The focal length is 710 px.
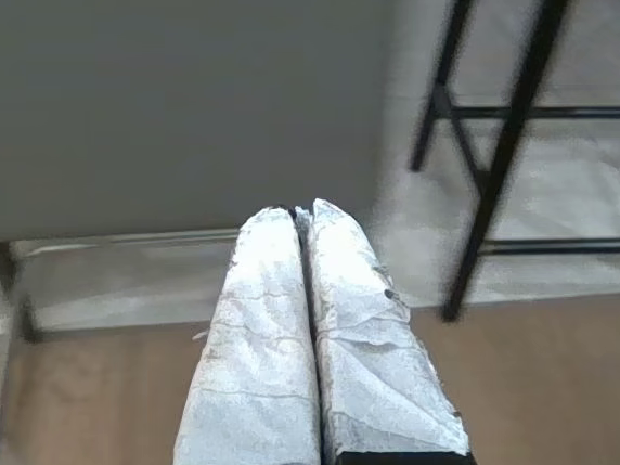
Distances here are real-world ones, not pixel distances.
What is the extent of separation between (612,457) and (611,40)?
115.8 cm

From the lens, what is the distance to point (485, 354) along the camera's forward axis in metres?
0.982

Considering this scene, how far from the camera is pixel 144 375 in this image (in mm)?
927

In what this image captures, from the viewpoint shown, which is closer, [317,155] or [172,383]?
[317,155]

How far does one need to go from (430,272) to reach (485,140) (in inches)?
15.68

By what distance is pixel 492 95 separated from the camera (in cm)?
153.7

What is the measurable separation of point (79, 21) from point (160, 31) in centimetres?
3.1

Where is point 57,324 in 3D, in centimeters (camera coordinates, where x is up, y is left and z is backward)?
(-13.4, 36.8, -99.0)

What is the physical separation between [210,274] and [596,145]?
772mm

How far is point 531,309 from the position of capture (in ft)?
3.444

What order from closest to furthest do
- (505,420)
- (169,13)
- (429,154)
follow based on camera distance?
(169,13)
(505,420)
(429,154)

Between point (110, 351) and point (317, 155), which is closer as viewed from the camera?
point (317, 155)

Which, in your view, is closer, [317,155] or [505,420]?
[317,155]

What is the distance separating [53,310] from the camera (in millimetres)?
1009

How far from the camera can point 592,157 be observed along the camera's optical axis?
53.03 inches

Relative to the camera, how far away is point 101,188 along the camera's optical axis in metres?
0.317

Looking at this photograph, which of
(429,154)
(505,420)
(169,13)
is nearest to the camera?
(169,13)

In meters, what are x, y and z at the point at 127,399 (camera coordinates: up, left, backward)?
(-0.219, 0.241, -0.898)

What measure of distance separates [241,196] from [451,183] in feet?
3.277

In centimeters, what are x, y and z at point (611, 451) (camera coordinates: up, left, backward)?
(-26.3, -35.8, -87.0)

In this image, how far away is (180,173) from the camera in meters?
0.316

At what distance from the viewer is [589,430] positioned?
0.893 metres

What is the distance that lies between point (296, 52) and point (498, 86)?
1366mm
